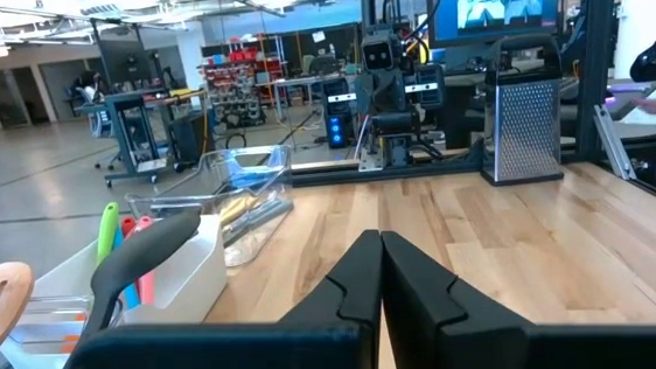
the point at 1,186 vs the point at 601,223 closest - the point at 601,223
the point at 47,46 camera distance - 4.0 m
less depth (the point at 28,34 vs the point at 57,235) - the point at 57,235
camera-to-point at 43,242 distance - 2.3 m
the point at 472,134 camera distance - 0.7 m
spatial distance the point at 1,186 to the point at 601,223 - 4.4 m
